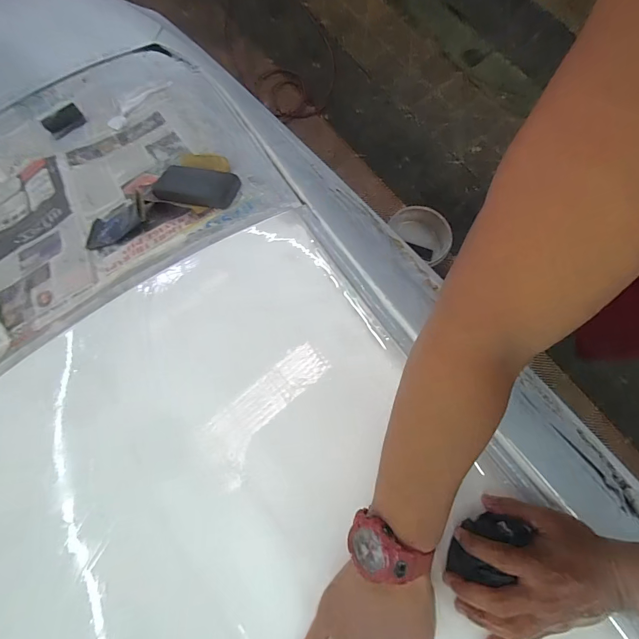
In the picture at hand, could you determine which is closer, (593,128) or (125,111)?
(593,128)

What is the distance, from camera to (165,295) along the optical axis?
0.50 meters

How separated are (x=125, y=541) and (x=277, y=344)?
0.28 m

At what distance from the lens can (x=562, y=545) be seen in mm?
358

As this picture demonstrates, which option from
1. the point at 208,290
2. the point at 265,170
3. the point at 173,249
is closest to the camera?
the point at 208,290

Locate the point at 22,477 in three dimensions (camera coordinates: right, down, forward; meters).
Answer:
(-0.368, 0.195, 0.444)

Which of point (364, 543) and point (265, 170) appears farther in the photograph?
point (265, 170)

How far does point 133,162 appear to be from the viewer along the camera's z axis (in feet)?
2.25

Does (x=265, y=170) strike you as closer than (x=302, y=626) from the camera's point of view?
No

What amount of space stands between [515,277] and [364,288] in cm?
28.8

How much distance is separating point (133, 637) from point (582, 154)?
55.5cm

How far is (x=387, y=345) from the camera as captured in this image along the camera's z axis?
461 millimetres

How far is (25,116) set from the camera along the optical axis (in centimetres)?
102.3

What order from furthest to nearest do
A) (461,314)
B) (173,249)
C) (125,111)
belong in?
(125,111) → (173,249) → (461,314)

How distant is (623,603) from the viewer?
0.34m

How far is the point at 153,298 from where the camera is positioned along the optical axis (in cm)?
49.6

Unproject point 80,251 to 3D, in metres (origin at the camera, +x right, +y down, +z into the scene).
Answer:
(-0.383, -0.108, 0.574)

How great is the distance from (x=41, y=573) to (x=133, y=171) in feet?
2.06

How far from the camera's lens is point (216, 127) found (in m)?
0.68

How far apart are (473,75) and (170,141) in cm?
217.7

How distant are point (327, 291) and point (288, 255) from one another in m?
0.08

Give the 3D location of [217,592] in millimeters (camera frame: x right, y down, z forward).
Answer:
(-110, 293, 384)

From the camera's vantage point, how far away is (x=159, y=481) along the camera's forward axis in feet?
1.40
